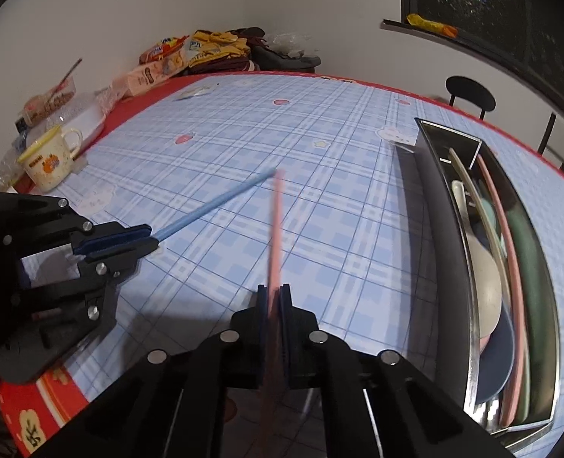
Operator: how far between the surface at (x=432, y=214) and the surface at (x=324, y=241)
Round it.
Robot: 9 cm.
Operator: What is the distance between the camera and the surface at (x=154, y=259)? Round it.
Robot: 15 cm.
Operator: distance from camera to the surface at (x=461, y=243)? Round it.
Robot: 10 cm.
